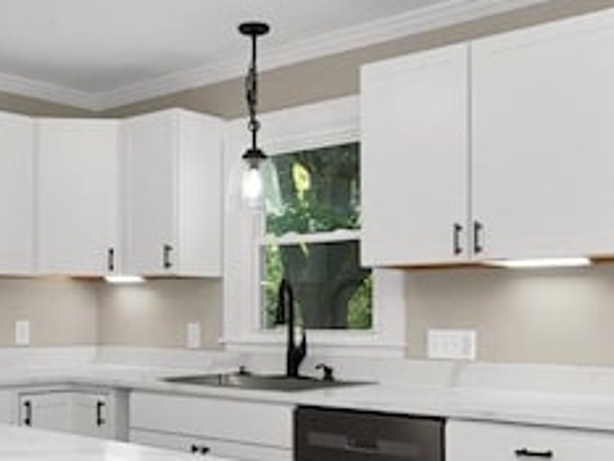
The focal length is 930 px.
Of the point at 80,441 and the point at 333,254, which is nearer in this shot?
the point at 80,441

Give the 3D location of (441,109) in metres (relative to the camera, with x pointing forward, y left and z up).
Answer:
(3.31, -0.46, 0.41)

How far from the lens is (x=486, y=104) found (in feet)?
10.5

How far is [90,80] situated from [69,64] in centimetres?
31

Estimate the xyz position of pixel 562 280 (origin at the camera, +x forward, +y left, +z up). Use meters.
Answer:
(3.33, -0.90, -0.18)

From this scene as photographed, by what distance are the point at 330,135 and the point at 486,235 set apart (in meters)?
1.14

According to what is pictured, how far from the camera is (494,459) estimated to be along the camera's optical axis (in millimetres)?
2776

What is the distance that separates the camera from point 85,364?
499 cm

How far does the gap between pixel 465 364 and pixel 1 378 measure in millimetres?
1999

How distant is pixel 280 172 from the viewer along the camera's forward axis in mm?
4320

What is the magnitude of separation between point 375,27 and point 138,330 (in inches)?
79.8

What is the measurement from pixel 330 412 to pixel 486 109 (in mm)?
1145

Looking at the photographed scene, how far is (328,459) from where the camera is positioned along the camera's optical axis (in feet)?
10.3

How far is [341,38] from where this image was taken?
4.04 meters

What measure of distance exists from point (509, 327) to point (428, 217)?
54cm

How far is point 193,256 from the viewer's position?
4.36 meters

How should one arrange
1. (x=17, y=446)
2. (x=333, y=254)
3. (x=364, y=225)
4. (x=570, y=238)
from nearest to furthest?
(x=17, y=446) → (x=570, y=238) → (x=364, y=225) → (x=333, y=254)

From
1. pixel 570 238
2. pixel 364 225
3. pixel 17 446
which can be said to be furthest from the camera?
pixel 364 225

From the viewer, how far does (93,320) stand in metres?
5.11

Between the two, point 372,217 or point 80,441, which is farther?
point 372,217

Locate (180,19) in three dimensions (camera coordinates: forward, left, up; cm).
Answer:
(392, 52, 85)

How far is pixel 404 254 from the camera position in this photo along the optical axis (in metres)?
3.37
